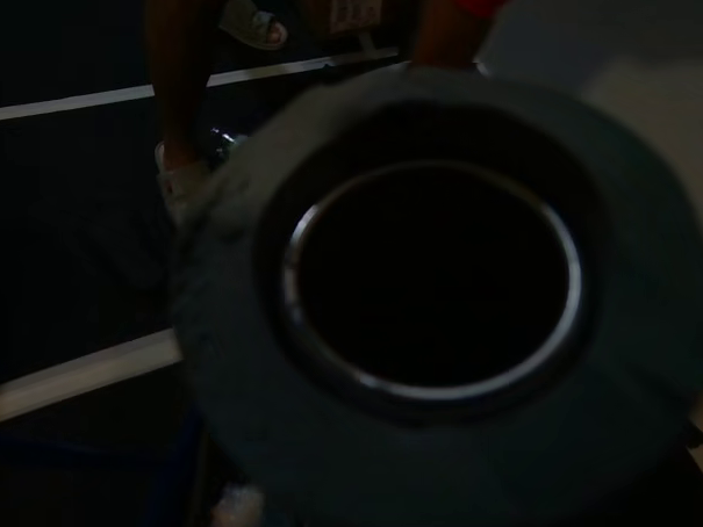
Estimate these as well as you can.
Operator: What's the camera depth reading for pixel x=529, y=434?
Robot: 7.3 centimeters
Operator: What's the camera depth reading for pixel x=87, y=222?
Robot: 83.5 centimeters
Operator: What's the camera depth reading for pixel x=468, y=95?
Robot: 5.7 centimeters
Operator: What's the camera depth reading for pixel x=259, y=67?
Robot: 101.9 centimeters
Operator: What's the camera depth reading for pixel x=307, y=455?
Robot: 7.7 centimeters
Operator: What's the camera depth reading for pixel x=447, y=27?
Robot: 45.7 centimeters
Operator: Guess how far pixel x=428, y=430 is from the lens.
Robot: 7.3 centimeters
